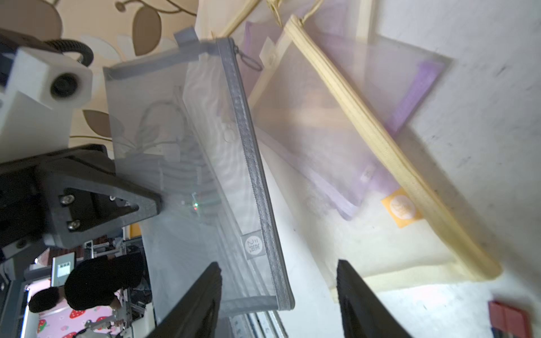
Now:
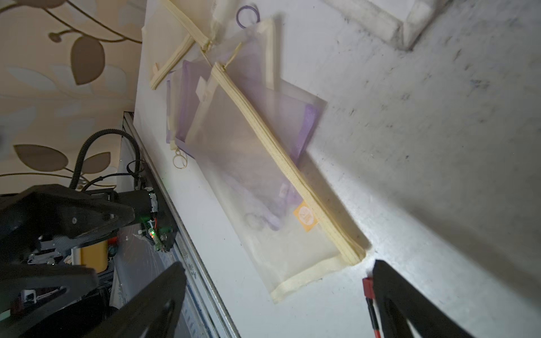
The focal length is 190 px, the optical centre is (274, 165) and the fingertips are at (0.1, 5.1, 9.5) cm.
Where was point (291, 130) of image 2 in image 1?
[390, 96]
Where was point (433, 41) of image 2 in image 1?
out of view
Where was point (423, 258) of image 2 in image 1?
out of view
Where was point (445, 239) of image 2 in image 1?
out of view
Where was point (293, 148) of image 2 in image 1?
[389, 119]
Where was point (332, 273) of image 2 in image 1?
[432, 284]
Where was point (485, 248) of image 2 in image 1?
out of view
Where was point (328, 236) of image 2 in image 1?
[437, 236]
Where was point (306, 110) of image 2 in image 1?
[418, 70]
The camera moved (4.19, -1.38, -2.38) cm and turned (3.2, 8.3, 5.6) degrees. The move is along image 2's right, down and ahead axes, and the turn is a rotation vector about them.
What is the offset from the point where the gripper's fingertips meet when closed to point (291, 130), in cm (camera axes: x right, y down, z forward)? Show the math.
In image 1: (390, 96)
Lens distortion: small
Without the rotation = (390, 96) rotated by (-3.2, -8.3, -5.6) degrees = (347, 103)
Shift in x = 347 − 291 = 56 px
Pixels from centre = 347 − 274 = 73 px
Depth = (focal length × move right − pixels from centre × move ahead) ÷ shift = (190 × 4.19 − 73 × (-2.38)) ÷ 56 = (796.1 − (-173.74)) ÷ 56 = 969.84 ÷ 56 = 17.3 cm
Right of the camera ≈ 1.6 cm
Down from the camera ≈ -3.0 cm
Offset = (right, down, depth) − fingertips = (1.6, -3.0, 17.3) − (0.1, 5.1, 9.5) = (1.5, -8.1, 7.8) cm
Between the fingers? no
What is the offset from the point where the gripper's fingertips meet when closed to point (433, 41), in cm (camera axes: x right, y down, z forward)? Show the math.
In image 1: out of view, so can't triangulate
Depth by eye ≈ 11.1 cm
Right of the camera ≈ 9.3 cm
Down from the camera ≈ -6.8 cm
Offset = (right, down, depth) − fingertips = (9.3, -6.8, 11.1) − (0.1, 5.1, 9.5) = (9.2, -11.9, 1.6) cm
Between the fingers? no
